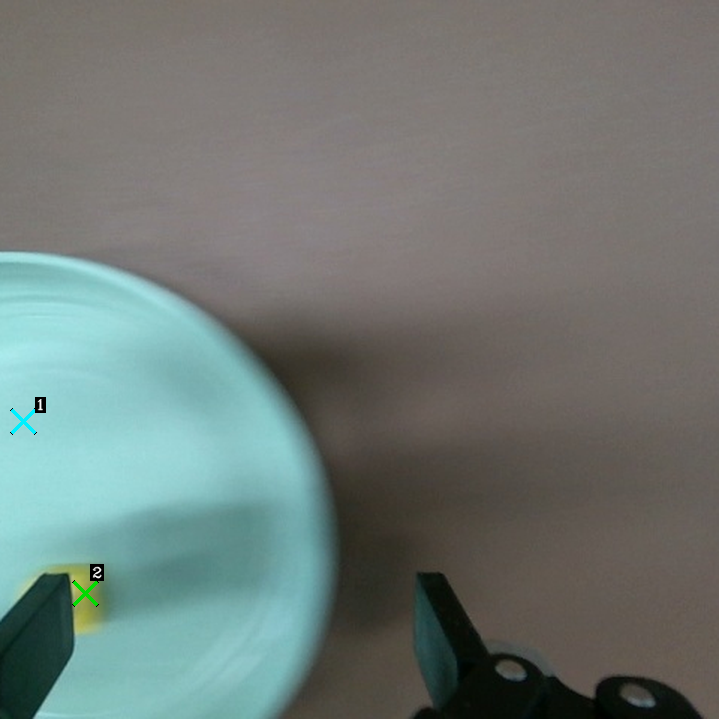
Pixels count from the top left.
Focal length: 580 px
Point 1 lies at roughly 20 cm from the camera.
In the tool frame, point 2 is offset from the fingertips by 6 cm left, 2 cm down and 4 cm forward.
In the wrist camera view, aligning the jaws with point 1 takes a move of 8 cm left and 4 cm up.
